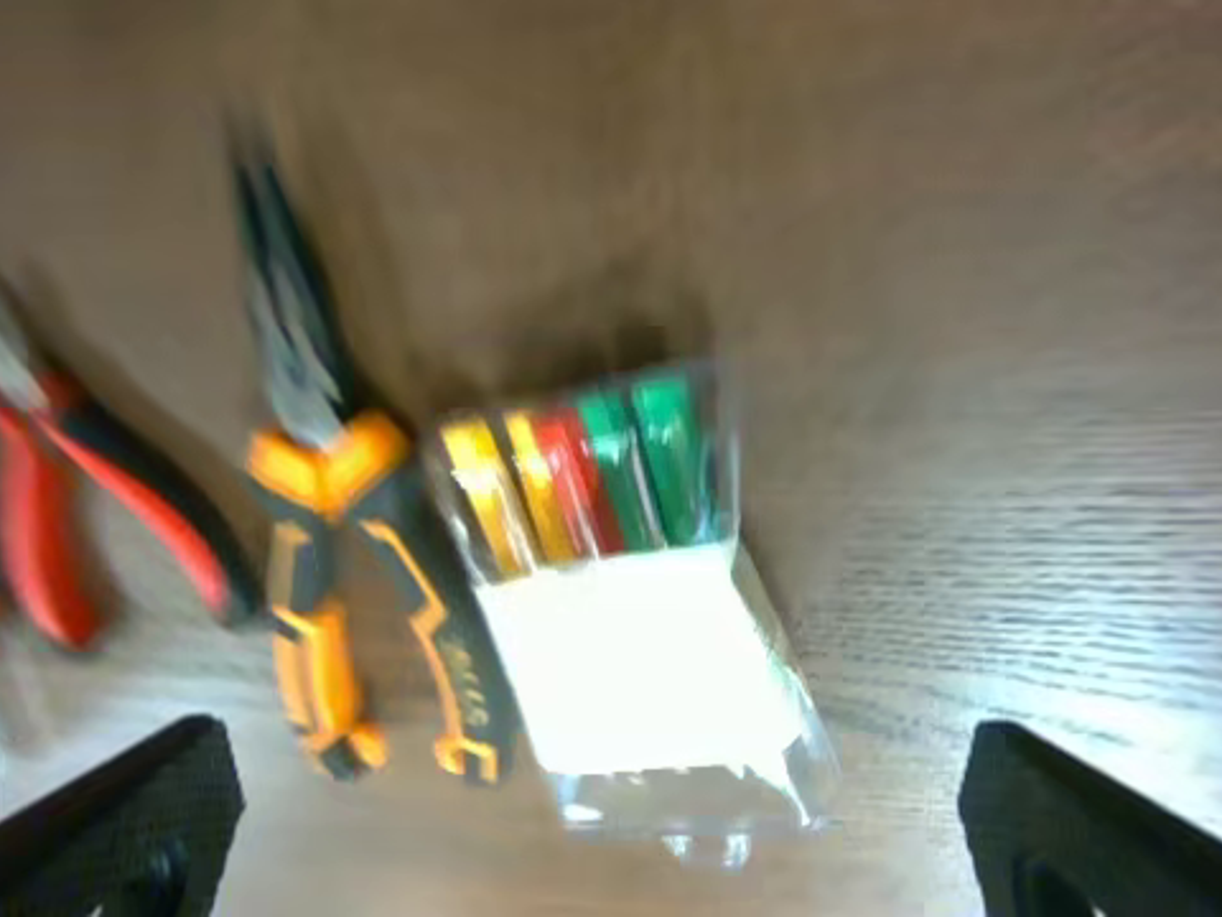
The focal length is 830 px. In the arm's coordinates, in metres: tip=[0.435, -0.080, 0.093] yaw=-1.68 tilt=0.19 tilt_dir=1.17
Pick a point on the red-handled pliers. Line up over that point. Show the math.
Red-handled pliers: pixel (42, 406)
Spot straight below the gripper: (662, 488)
Error right in the picture ≈ -0.163 m
Error up in the picture ≈ 0.001 m
Picture right, in the arm's axes = (cos(yaw), sin(yaw)) = (cos(-1.68), sin(-1.68)) = (-0.109, -0.994)
Picture up, in the arm's axes = (-sin(yaw), cos(yaw)) = (0.994, -0.109)
Move = error right × picture right + error up × picture up = -0.163 × (-0.109, -0.994) + 0.001 × (0.994, -0.109) = (0.019, 0.162) m
Goal = tip + move = (0.435, -0.080) + (0.019, 0.162) = (0.454, 0.082) m
Distance to move = √(0.019² + 0.162²) = 0.163 m
Already lined up (within 0.02 m)? 0.163 ≥ 0.02, so no
